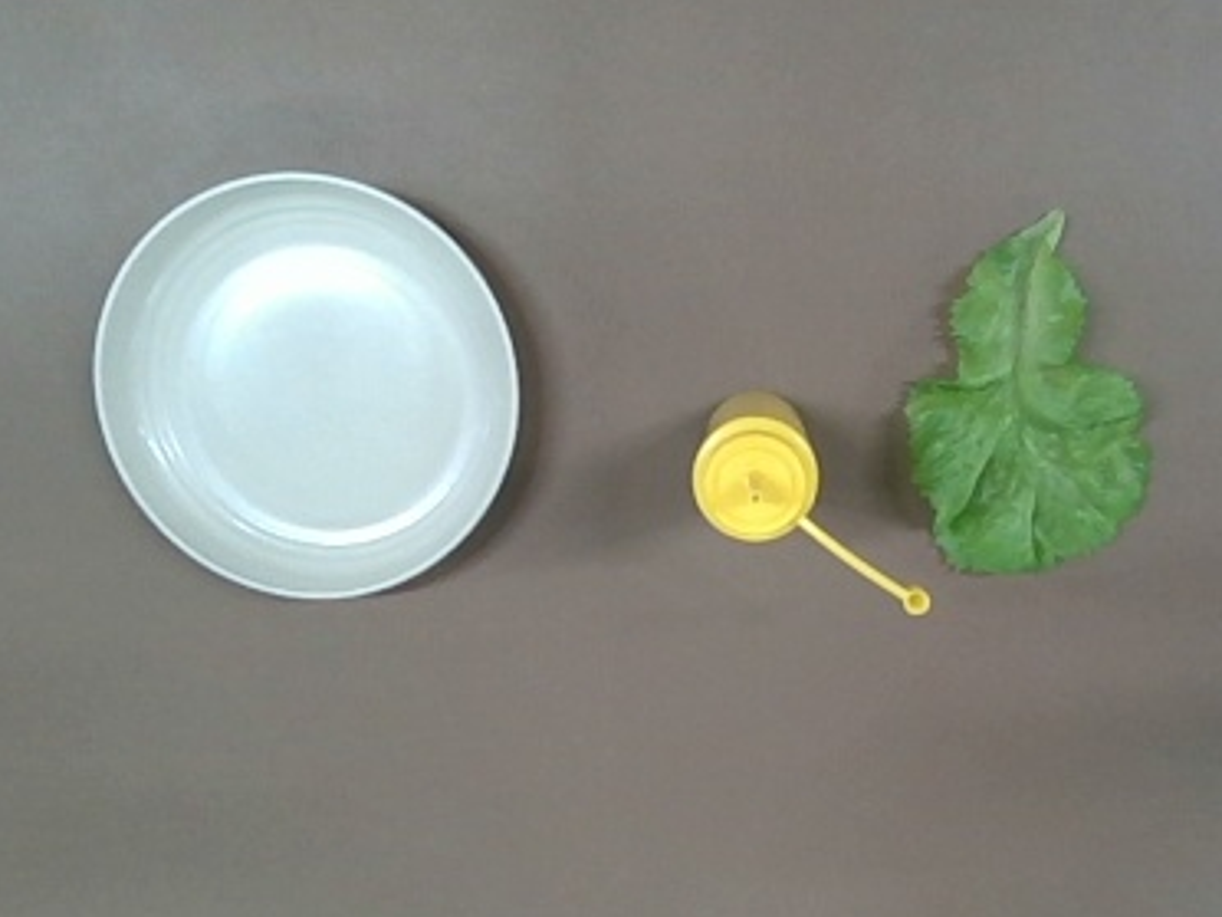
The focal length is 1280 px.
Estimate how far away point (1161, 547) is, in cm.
63.3
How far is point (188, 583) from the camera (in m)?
0.635
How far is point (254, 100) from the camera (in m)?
0.587
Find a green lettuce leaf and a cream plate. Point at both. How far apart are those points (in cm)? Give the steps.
Green lettuce leaf: pixel (1029, 461), depth ≈ 61.0 cm
Cream plate: pixel (307, 389), depth ≈ 60.9 cm
Gap in the image plane ≈ 34.8 cm
Depth gap = 61.0 − 60.9 = 0.1 cm
Total distance = √(gap in the image plane² + depth gap²) = √(34.8² + 0.1²) = 34.8 cm
